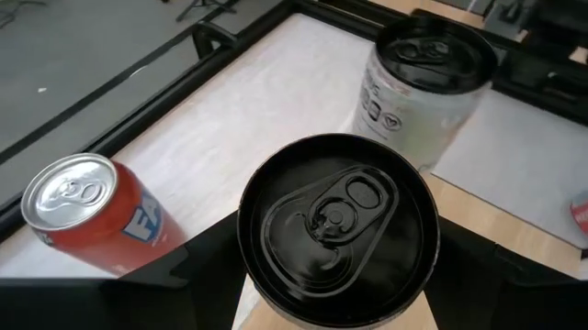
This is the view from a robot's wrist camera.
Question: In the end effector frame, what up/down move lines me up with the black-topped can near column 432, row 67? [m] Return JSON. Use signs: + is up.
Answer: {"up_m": 0.053}

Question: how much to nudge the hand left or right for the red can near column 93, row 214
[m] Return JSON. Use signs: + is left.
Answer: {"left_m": 0.132}

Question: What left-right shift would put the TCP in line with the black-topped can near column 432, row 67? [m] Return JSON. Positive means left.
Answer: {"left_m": -0.050}

